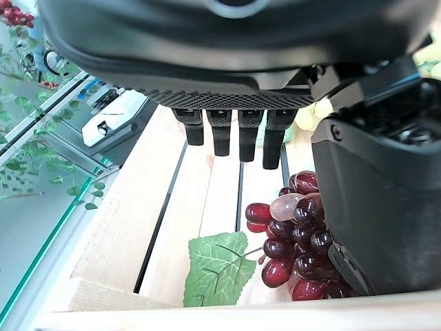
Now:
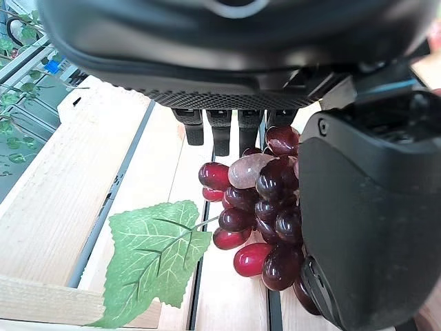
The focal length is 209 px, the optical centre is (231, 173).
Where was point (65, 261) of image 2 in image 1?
[131, 273]
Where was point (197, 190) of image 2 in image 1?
[231, 215]
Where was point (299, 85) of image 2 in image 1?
on the gripper
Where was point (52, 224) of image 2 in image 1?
[123, 242]
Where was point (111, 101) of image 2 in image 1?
[161, 139]
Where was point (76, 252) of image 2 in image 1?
[138, 266]
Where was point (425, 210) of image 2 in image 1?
on the gripper
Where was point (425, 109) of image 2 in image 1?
on the gripper
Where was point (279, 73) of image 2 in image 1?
on the gripper
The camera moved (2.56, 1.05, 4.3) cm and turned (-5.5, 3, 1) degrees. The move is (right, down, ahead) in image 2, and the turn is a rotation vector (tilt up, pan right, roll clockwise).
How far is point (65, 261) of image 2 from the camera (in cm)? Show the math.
In image 1: (131, 273)
Lens distortion: small
Corrected for the turn = (131, 273) rotated by (5.5, -3, -1) degrees = (123, 253)
Shift in x = 123 − 65 = 58 px
Pixels from centre = 123 − 231 = -108 px
Depth = (focal length × move right − pixels from centre × move ahead) / shift = (209 × 2.56 − (-108) × 4.3) / 58 = (535.04 − (-464.4)) / 58 = 999.44 / 58 = 17.2 cm
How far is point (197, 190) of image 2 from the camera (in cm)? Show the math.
In image 1: (231, 215)
Lens distortion: small
Corrected for the turn = (231, 215) rotated by (5.5, -3, -1) degrees = (221, 195)
Shift in x = 221 − 197 = 24 px
Pixels from centre = 221 − 231 = -10 px
Depth = (focal length × move right − pixels from centre × move ahead) / shift = (209 × 2.56 − (-10) × 4.3) / 24 = (535.04 − (-43)) / 24 = 578.04 / 24 = 24.1 cm
